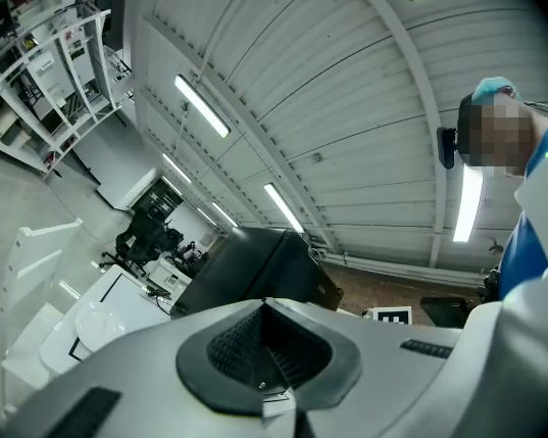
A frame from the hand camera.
Taking depth into account, point (260, 119) and point (326, 250) are 2.96 m apart.
Measured point to point, point (384, 275) and point (386, 161) are 2.19 m apart.
Between point (260, 119) and point (384, 275), the greater distance from the camera belongs to point (384, 275).
Point (320, 259) lies at roughly 3.65 m from the camera.
Along the camera's viewing axis, point (326, 250) is 3.49 m out.
The depth of point (257, 161) is 2.81 m.
Relative to the camera, point (386, 161) sits at a depth of 1.58 m.
